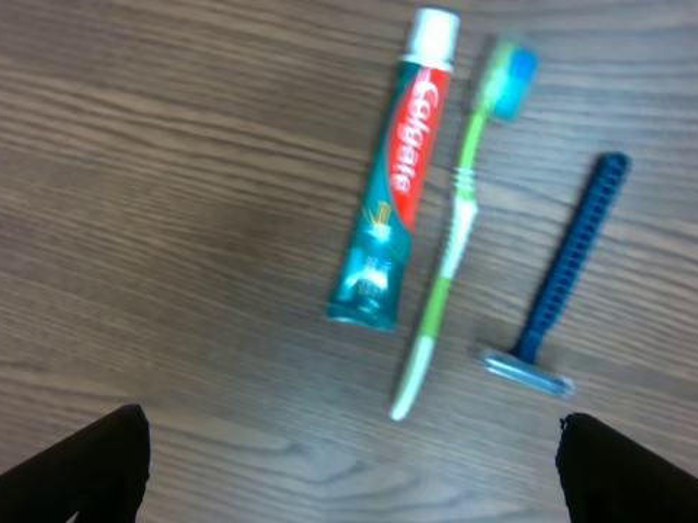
I want to point straight at the toothbrush at pixel (512, 64). In my camera view, up or down?

up

Is the red-and-teal toothpaste tube at pixel (367, 291) less than 7 inches away from the gripper tips or not?

yes

please estimate depth for the toothbrush at pixel (512, 64)
Answer in inches.

around 7.8 inches

Lateral offset, tool tip to the toothbrush at pixel (512, 64) in inches?

2.6 inches right

